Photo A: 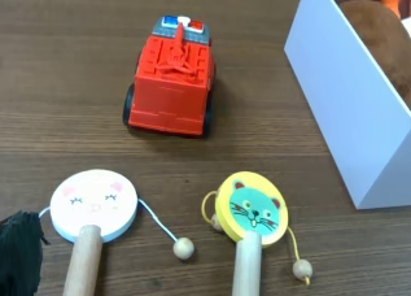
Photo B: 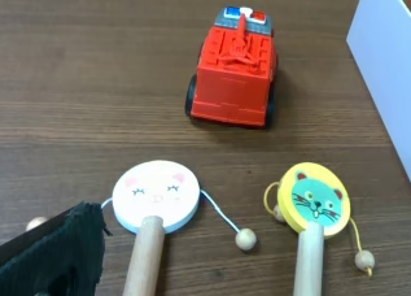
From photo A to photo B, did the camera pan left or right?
left

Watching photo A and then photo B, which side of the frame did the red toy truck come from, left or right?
left

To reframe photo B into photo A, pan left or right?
right

